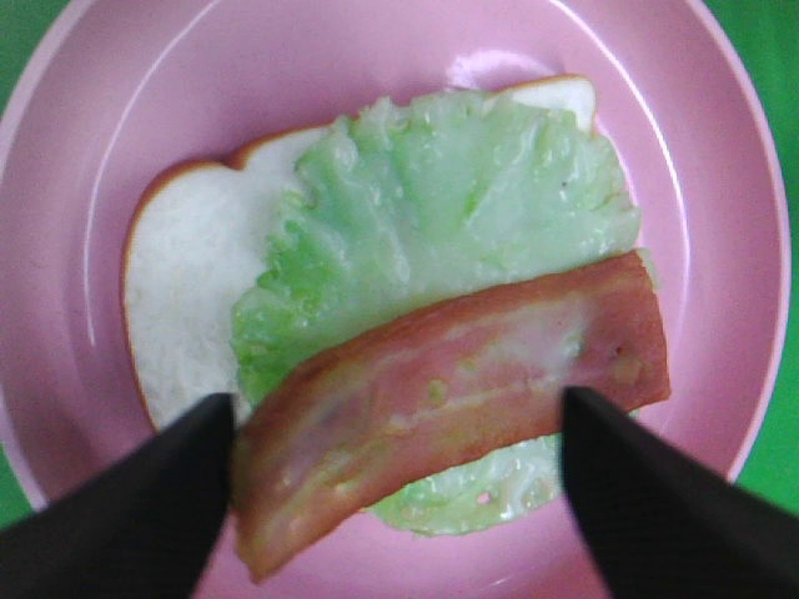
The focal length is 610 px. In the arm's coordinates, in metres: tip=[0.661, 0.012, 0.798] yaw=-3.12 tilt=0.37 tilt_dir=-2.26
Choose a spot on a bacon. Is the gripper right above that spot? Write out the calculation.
Bacon: pixel (462, 379)
Going straight down, the gripper lands at: (358, 383)
Error right in the image ~ 0.022 m
Error up in the image ~ 0.004 m
Image right, in the arm's axes = (cos(yaw), sin(yaw)) = (cos(-3.12), sin(-3.12)) = (-1.000, -0.022)
Image up, in the arm's axes = (-sin(yaw), cos(yaw)) = (0.022, -1.000)
Move = error right * image right + error up * image up = 0.022 * (-1.000, -0.022) + 0.004 * (0.022, -1.000) = (-0.022, -0.004) m
Target = tip + move = (0.661, 0.012) + (-0.022, -0.004) = (0.639, 0.008) m
Length of the move = sqrt((-0.022)**2 + (-0.004)**2) = 0.022 m
Lined up (within 0.02 m)? 0.022 >= 0.02, so no
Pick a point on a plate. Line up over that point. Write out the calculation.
Plate: pixel (134, 87)
Going straight down, the gripper lands at: (358, 383)
Error right in the image ~ -0.052 m
Error up in the image ~ 0.072 m
Image right, in the arm's axes = (cos(yaw), sin(yaw)) = (cos(-3.12), sin(-3.12)) = (-1.000, -0.022)
Image up, in the arm's axes = (-sin(yaw), cos(yaw)) = (0.022, -1.000)
Move = error right * image right + error up * image up = -0.052 * (-1.000, -0.022) + 0.072 * (0.022, -1.000) = (0.054, -0.071) m
Target = tip + move = (0.661, 0.012) + (0.054, -0.071) = (0.715, -0.059) m
Length of the move = sqrt(0.054**2 + (-0.071)**2) = 0.089 m
Already lined up (within 0.02 m)? 0.089 >= 0.02, so no
